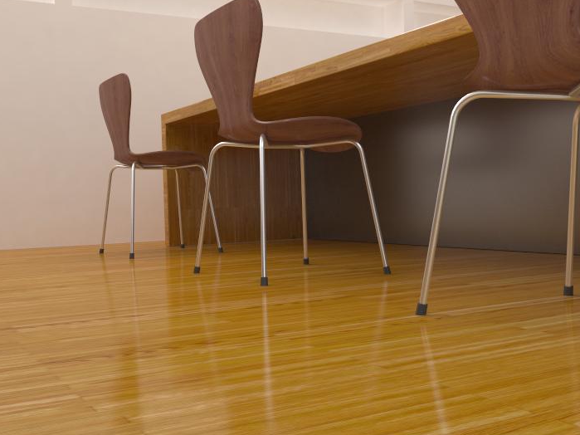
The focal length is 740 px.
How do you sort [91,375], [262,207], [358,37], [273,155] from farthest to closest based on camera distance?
1. [358,37]
2. [273,155]
3. [262,207]
4. [91,375]

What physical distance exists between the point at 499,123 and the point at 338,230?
1103 mm

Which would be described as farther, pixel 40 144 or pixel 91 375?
pixel 40 144

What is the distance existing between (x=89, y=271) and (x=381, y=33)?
10.7ft

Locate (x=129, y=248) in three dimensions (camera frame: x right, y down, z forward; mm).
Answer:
(-729, 141, 3330)

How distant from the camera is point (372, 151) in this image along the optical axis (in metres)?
3.19

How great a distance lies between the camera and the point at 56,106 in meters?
3.66

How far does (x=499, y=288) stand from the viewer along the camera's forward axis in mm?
1540

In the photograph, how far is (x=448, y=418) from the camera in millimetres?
653

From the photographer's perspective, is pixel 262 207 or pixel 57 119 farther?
pixel 57 119

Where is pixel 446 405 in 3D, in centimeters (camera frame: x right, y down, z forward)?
(15, 18, 69)

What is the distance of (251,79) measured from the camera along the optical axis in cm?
179

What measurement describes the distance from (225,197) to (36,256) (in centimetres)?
91

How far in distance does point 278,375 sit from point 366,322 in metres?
0.36

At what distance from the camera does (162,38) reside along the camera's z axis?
12.9ft

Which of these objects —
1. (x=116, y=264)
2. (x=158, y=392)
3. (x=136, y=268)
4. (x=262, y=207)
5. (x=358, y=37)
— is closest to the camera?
(x=158, y=392)

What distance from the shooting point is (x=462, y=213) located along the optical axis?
8.93 ft

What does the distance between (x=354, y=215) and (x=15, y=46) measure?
6.02 feet

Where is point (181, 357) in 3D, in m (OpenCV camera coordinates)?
(-0.14, 0.18, 0.95)

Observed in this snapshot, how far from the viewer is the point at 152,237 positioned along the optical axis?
3.91 m

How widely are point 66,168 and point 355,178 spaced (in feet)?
4.81

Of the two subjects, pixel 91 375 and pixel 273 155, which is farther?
pixel 273 155

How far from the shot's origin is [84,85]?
12.2 ft
